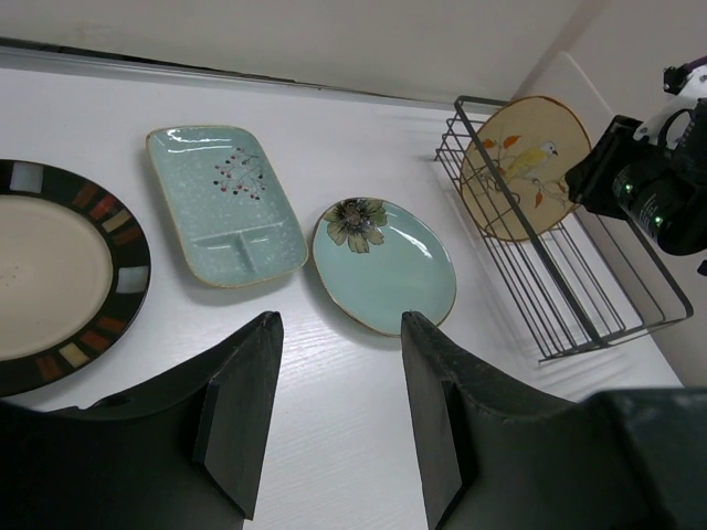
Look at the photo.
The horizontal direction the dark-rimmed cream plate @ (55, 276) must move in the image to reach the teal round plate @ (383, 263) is right.
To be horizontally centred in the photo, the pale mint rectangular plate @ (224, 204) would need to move right.
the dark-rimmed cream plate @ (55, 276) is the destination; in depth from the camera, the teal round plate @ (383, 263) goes closer
